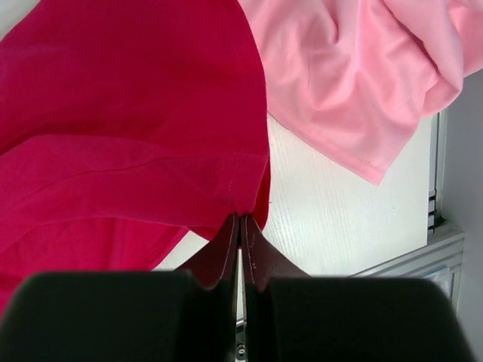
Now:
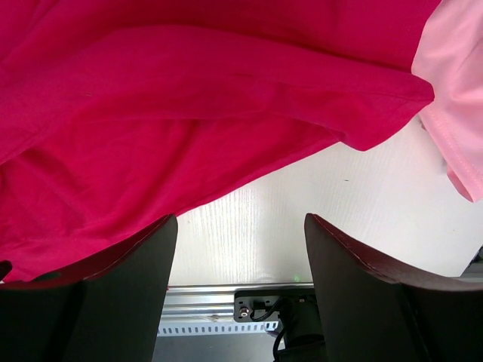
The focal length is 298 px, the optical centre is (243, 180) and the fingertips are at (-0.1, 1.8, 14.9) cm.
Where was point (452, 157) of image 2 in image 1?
[337, 156]
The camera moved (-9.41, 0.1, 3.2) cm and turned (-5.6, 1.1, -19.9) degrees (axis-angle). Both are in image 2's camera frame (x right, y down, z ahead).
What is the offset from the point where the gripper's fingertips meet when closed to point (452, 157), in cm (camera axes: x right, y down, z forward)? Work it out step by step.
In image 1: (337, 156)
Lens distortion: small
Without the rotation = (337, 156) rotated by (5.6, -1.1, 19.9) degrees = (339, 160)
Shift in x = 339 − 452 = -113 px
Pixels from centre = 339 − 243 = 96 px
Depth = (focal length × move right − pixels from centre × move ahead) / shift = (298 × (-9.41) − 96 × 3.2) / (-113) = (-2804.18 − 307.2) / (-113) = -3111.38 / (-113) = 27.5 cm
Right of the camera ≈ 19.5 cm
Down from the camera ≈ -2.1 cm
Offset = (right, down, depth) − fingertips = (19.5, -2.1, 27.5) − (-0.1, 1.8, 14.9) = (19.6, -3.9, 12.6) cm
Between the fingers? no
